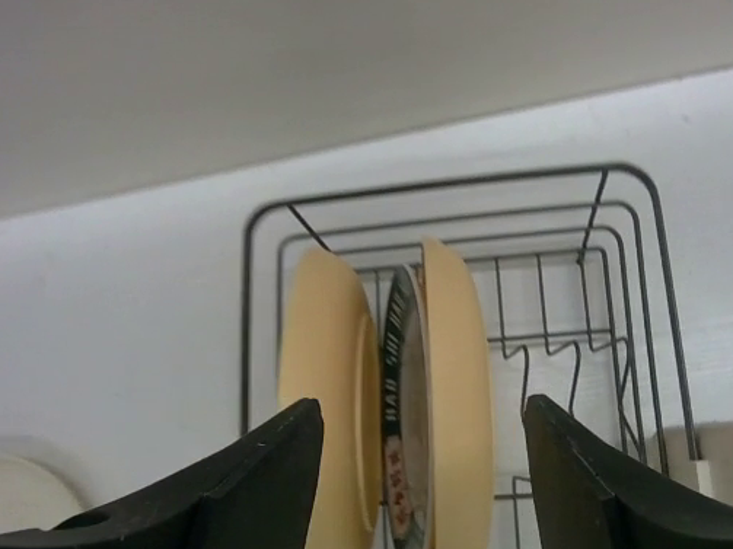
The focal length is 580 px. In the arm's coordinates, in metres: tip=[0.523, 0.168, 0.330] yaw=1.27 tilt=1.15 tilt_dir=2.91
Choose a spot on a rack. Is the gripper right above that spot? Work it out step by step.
Rack: at (245, 329)
Going straight down, the gripper lands at: (462, 435)
Error right in the image ≈ -0.194 m
Error up in the image ≈ 0.104 m
Image right, in the arm's axes = (cos(yaw), sin(yaw)) = (cos(1.27), sin(1.27)) = (0.296, 0.955)
Image up, in the arm's axes = (-sin(yaw), cos(yaw)) = (-0.955, 0.296)
Move = error right * image right + error up * image up = -0.194 * (0.296, 0.955) + 0.104 * (-0.955, 0.296) = (-0.157, -0.154) m
New position = tip + move = (0.523, 0.168) + (-0.157, -0.154) = (0.366, 0.014) m
Length of the move = sqrt((-0.157)^2 + (-0.154)^2) = 0.220 m
Lined up (within 0.02 m)? 0.220 >= 0.02, so no
